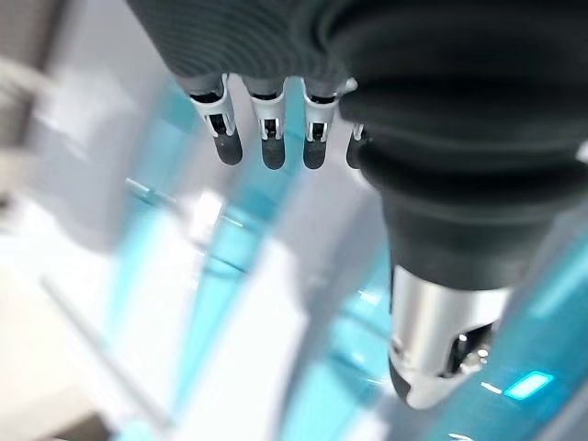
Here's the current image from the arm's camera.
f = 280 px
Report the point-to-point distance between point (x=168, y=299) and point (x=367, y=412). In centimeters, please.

19

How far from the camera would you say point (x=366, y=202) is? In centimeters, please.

17

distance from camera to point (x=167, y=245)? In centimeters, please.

26

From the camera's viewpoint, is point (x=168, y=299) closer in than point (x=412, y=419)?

No

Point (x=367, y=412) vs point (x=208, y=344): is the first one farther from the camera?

No

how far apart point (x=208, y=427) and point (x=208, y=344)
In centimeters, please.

7

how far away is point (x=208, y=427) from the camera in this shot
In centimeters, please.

24

